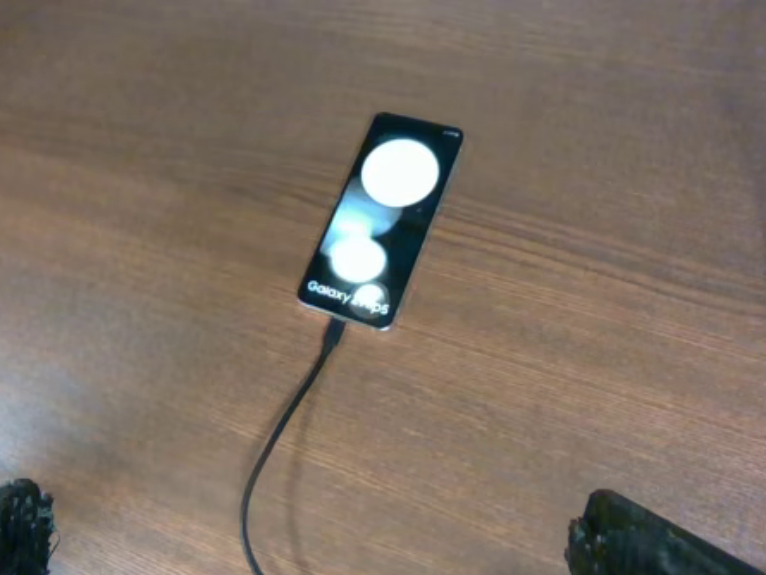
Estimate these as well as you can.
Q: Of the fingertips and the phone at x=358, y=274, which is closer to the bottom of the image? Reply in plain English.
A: The fingertips are closer to the bottom edge than the phone at x=358, y=274.
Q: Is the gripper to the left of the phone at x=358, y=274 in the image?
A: Yes.
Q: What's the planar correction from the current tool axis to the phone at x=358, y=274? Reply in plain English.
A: Aligning the claw with the phone at x=358, y=274 in the end effector's frame takes 2.8 centimetres right and 7.2 centimetres down.
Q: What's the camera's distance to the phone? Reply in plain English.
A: From the viewpoint of this photo, the phone is 39.7 centimetres away.
